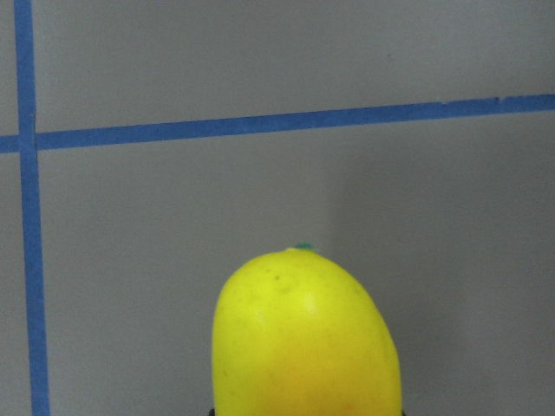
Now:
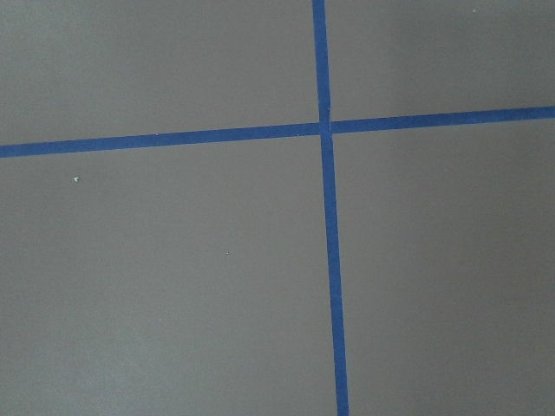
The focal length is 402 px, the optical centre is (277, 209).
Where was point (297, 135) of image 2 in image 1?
out of view
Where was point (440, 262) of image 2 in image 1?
[182, 322]
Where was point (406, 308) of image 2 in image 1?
[136, 387]
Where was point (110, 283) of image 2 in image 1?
out of view
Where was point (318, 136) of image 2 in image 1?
[20, 153]
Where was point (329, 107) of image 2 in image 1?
[35, 117]
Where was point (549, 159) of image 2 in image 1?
[322, 184]
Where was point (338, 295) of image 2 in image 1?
[44, 369]
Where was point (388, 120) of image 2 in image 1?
[109, 132]
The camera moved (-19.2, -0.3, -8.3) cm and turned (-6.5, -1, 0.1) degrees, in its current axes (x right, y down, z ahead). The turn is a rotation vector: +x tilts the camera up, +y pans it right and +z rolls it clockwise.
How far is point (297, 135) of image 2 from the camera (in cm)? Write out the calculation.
Match in image 1: out of view, so can't triangulate
Depth: about 33.4 cm
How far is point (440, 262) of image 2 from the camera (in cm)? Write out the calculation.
Match in image 1: (182, 322)
Lens distortion: small
Corrected for the turn = (182, 322) rotated by (6.5, 1, -0.1) degrees = (192, 274)
Parallax in x = 192 - 440 = -248 px
Pixels from centre = 192 - 277 = -85 px
Depth = (focal length * move right - pixels from centre * move ahead) / parallax = (402 * (-19.2) - (-85) * (-8.3)) / (-248) = (-7718.4 - 705.5) / (-248) = -8423.9 / (-248) = 34.0 cm
